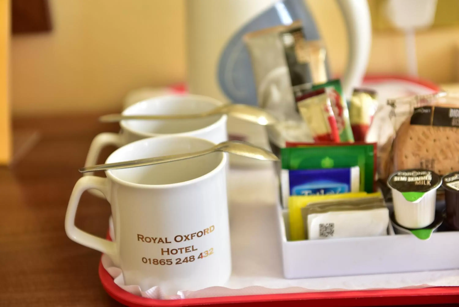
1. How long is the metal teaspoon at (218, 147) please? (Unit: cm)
around 13.4 cm
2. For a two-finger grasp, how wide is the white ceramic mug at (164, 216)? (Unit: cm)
around 9.2 cm
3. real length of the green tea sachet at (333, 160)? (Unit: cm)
around 6.9 cm
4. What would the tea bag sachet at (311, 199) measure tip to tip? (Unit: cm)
around 6.6 cm
